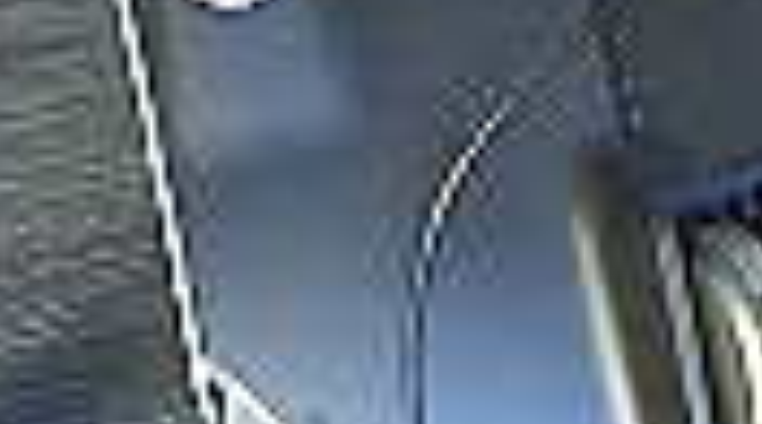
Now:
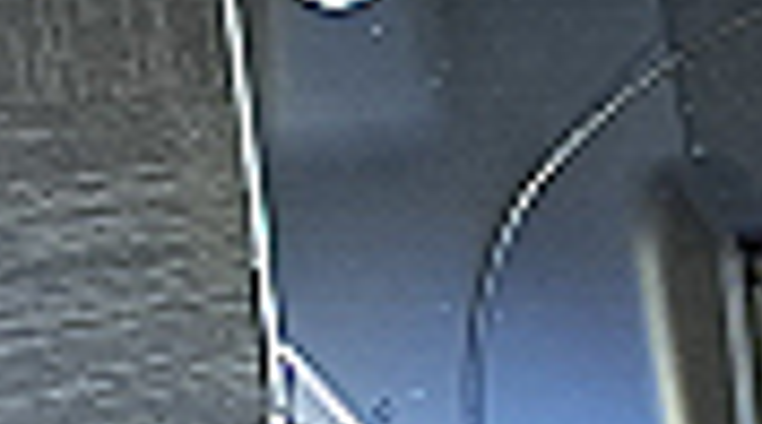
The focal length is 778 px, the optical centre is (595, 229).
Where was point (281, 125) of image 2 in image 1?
[186, 132]
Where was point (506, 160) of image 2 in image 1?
[428, 150]
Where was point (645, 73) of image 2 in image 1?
[570, 45]
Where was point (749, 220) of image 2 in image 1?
[693, 191]
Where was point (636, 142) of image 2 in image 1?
[565, 119]
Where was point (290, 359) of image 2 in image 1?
[219, 380]
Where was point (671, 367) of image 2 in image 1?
[617, 352]
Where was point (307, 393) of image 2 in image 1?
[239, 411]
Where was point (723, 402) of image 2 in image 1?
[670, 384]
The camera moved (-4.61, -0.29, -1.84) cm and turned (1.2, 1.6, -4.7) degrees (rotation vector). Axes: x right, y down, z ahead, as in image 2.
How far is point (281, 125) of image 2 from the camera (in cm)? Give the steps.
Same point in image 1: (186, 132)
Lens distortion: small
Corrected for the turn = (186, 132) rotated by (-1.2, -1.6, 4.7) degrees = (168, 113)
Parallax in x = 168 - 281 = -113 px
Pixels from centre = 168 - 595 = -427 px
Depth = (focal length * move right - pixels from centre * move ahead) / parallax = (778 * (-4.61) - (-427) * (-1.84)) / (-113) = (-3586.58 - 785.68) / (-113) = -4372.26 / (-113) = 38.7 cm
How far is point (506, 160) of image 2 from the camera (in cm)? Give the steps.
Same point in image 1: (428, 150)
Lens distortion: small
Corrected for the turn = (428, 150) rotated by (-1.2, -1.6, 4.7) degrees = (412, 152)
Parallax in x = 412 - 506 = -94 px
Pixels from centre = 412 - 595 = -183 px
Depth = (focal length * move right - pixels from centre * move ahead) / parallax = (778 * (-4.61) - (-183) * (-1.84)) / (-94) = (-3586.58 - 336.72) / (-94) = -3923.3 / (-94) = 41.7 cm
